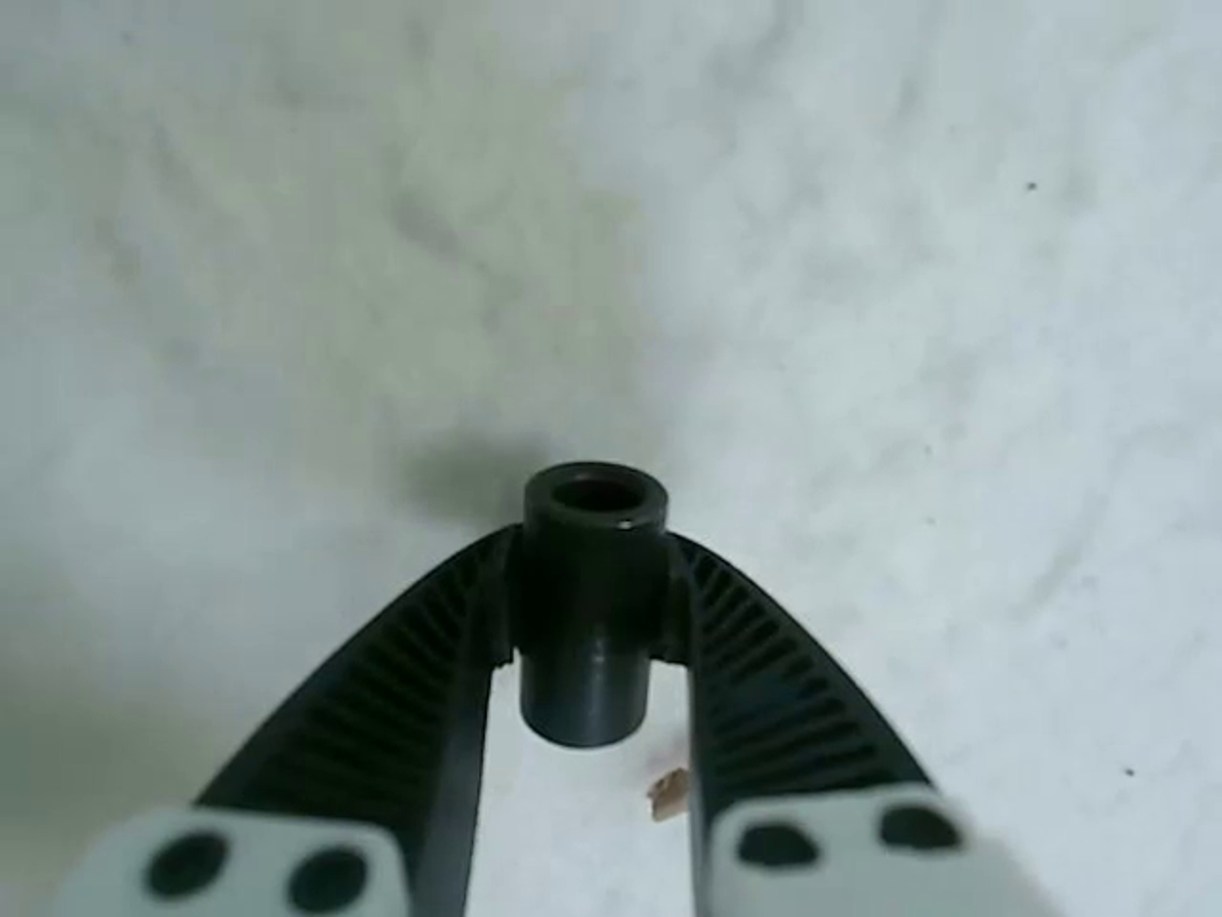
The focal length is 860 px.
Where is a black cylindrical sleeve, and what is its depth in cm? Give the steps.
Location: (592, 621)
Edge pixels: (585, 746), (598, 462)
Size in the image = sqrt((598 - 585)^2 + (746 - 462)^2) = 284 px
Physical size: about 4.2 cm
Distance = focal length * physical size / size in the image = 860 * 4.2 / 284 = 12.7 cm
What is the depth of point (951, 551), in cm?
14.8
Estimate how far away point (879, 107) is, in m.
0.128
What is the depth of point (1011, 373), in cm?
14.1
